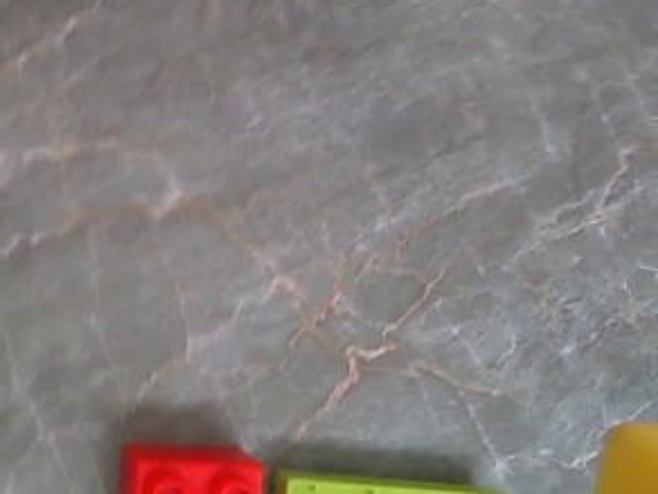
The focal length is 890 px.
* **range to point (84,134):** 22 cm
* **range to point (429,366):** 26 cm
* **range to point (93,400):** 23 cm
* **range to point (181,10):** 23 cm
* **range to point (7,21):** 22 cm
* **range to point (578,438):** 28 cm
